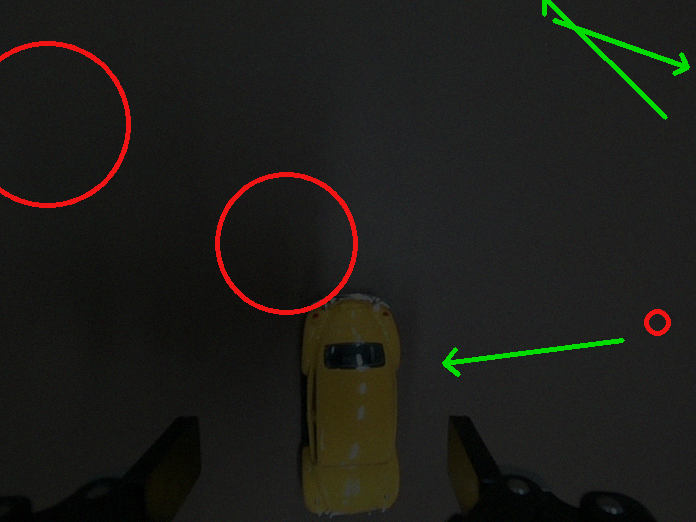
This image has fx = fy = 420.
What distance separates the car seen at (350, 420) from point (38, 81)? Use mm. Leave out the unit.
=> 193
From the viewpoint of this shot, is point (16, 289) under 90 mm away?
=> Nope
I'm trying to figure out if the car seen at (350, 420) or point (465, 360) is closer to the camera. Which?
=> car seen at (350, 420)
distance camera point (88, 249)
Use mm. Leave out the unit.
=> 186
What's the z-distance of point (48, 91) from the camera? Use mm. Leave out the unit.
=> 177
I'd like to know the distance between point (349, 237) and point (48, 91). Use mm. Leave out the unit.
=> 143
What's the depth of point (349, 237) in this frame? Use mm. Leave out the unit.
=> 196
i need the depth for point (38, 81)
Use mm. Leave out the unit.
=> 177
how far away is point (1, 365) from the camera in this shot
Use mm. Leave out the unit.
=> 189
